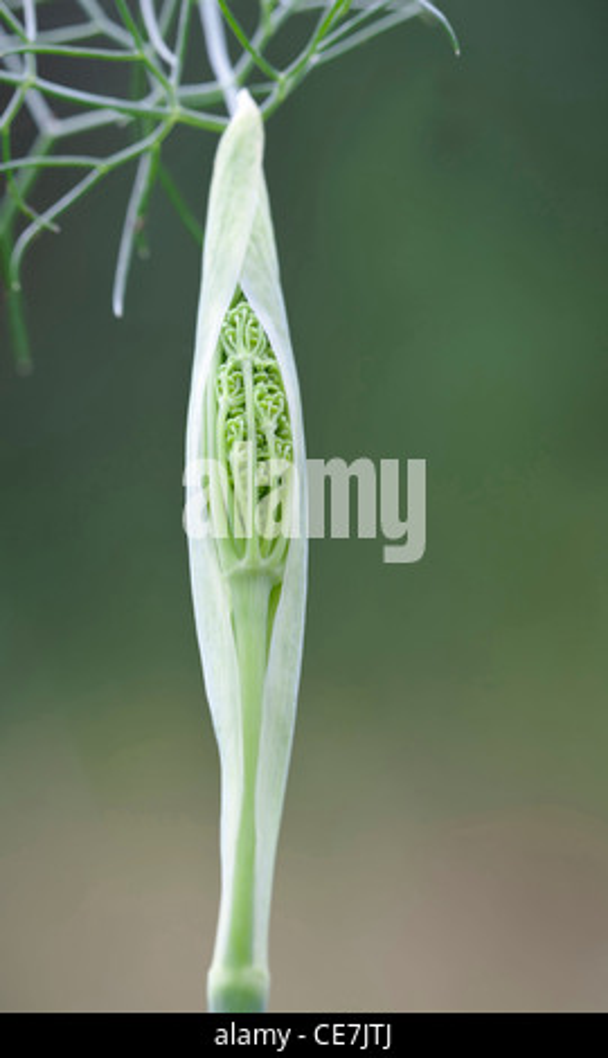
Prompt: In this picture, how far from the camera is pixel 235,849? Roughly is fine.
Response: 144mm.

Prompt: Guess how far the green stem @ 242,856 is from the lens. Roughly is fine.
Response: 144mm.

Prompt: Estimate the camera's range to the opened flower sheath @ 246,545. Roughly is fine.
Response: 147mm.

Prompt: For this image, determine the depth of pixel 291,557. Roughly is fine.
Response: 149mm.

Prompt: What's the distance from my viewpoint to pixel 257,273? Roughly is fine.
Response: 151mm.

